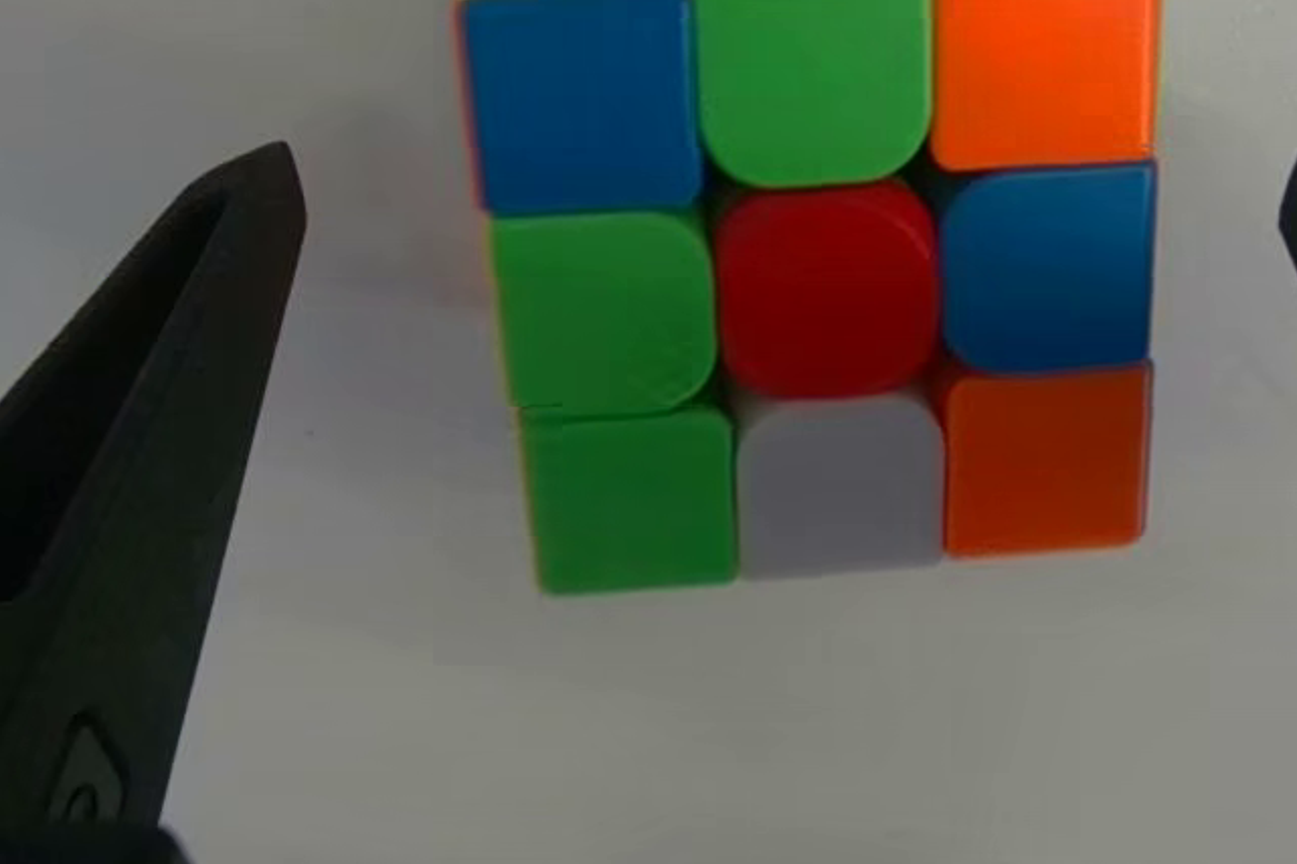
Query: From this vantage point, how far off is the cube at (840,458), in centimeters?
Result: 11.4 centimeters
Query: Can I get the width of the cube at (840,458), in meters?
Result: 0.018 meters
